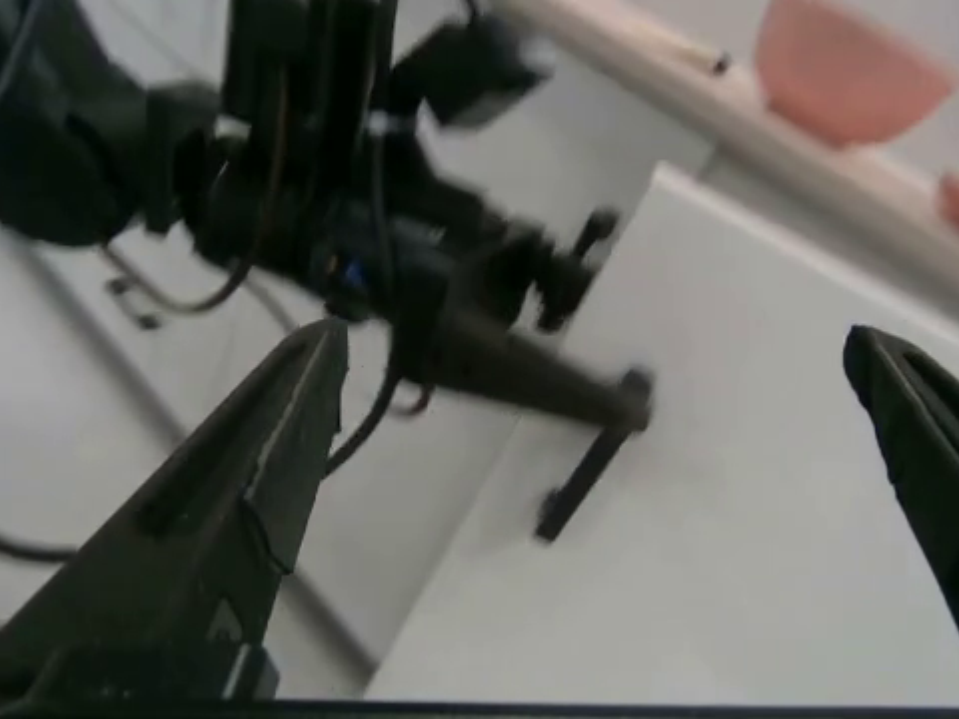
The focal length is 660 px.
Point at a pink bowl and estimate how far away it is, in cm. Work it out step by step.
Location: (856, 86)
Edge pixels: (762, 34), (918, 120)
Size in the image = √((918 − 762)² + (120 − 34)²) = 178 px
Actual size ≈ 12.2 cm
Depth = focal length × actual size / size in the image = 660 × 12.2 / 178 = 45.2 cm
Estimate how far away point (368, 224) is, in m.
0.246
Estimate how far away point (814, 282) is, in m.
0.262
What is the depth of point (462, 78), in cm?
22.8
